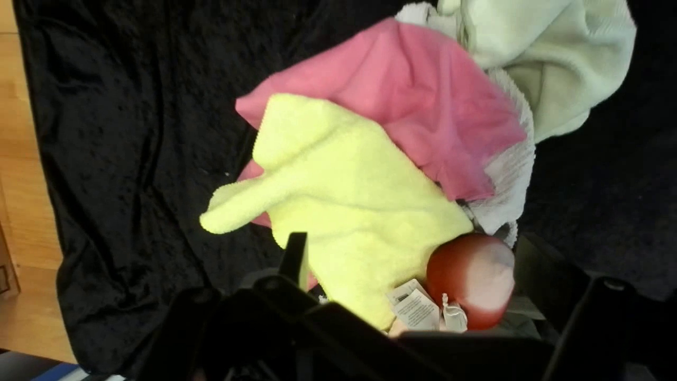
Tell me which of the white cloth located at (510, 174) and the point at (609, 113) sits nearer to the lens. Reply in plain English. Pretty sure it's the white cloth located at (510, 174).
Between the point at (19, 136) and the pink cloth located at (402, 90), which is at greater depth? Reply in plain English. The farther one is the point at (19, 136).
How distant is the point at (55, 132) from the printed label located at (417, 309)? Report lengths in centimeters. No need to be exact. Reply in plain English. They're about 47 centimetres apart.
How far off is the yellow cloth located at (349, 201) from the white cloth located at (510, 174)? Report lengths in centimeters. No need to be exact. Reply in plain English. Looks like 13 centimetres.
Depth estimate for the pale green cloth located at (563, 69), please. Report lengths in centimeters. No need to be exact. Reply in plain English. 30 centimetres.
